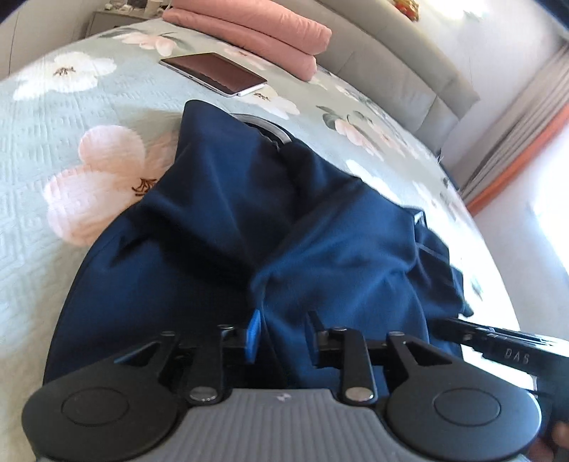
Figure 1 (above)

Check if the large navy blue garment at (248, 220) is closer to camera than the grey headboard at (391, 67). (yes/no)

Yes

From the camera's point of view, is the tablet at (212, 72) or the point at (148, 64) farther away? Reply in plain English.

Given the point at (148, 64) and the tablet at (212, 72), the farther one from the lens is the tablet at (212, 72).

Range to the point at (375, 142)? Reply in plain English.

In camera coordinates, the point at (375, 142) has a depth of 77.8 cm.

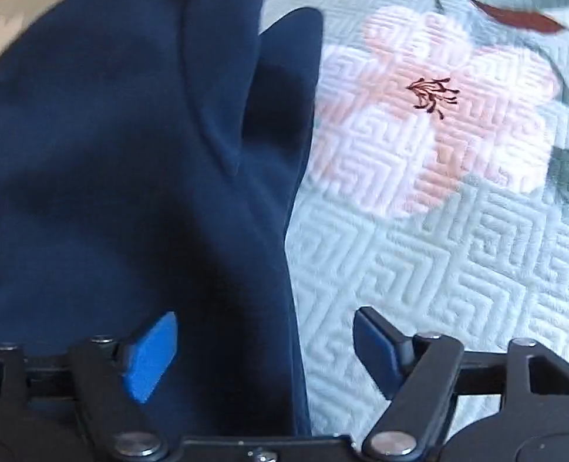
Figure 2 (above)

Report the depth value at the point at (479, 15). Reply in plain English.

The camera's distance to the point at (479, 15) comes out to 32.0 cm.

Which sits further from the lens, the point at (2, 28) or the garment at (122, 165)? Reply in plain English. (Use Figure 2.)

Depth comparison of the garment at (122, 165) and the point at (2, 28): the farther is the point at (2, 28).

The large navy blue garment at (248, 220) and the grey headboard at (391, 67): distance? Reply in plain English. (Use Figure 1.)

The distance of the large navy blue garment at (248, 220) from the grey headboard at (391, 67) is about 153.7 cm.

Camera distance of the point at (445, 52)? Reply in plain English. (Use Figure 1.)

The point at (445, 52) sits 113.0 cm from the camera.

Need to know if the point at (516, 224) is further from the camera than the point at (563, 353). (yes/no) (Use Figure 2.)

Yes

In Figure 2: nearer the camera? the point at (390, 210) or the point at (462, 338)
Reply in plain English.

Of the point at (390, 210) and the point at (462, 338), the one in front from the camera's view is the point at (462, 338).

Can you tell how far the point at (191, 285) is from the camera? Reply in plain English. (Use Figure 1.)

From where the picture was taken, the point at (191, 285) is about 18.8 cm away.

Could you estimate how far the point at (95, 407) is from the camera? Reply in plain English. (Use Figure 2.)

The camera sees the point at (95, 407) at a depth of 6.4 cm.

